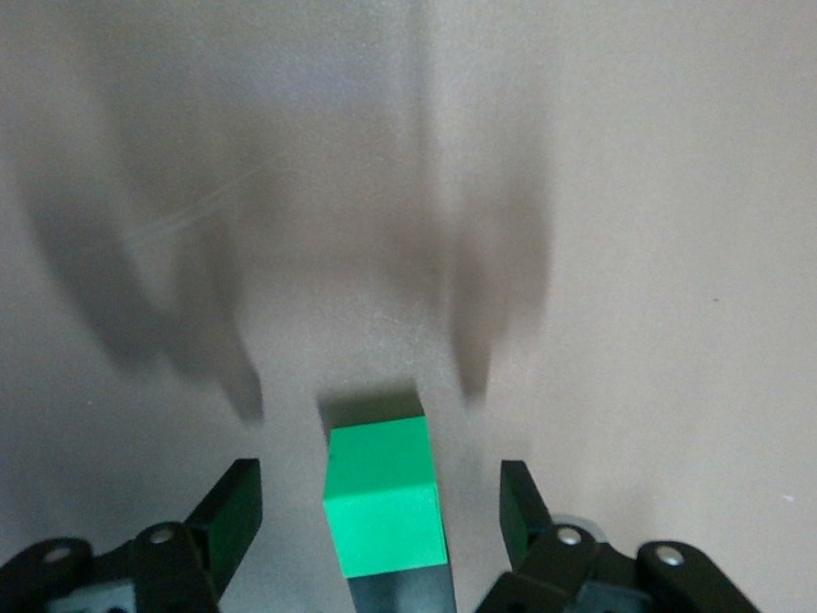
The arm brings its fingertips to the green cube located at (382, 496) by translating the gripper 0.2 cm to the right, 1.2 cm up and 2.3 cm back.
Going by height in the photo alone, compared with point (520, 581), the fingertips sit higher.
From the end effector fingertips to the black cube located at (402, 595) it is 2.9 cm.
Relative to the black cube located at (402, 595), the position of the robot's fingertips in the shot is higher.
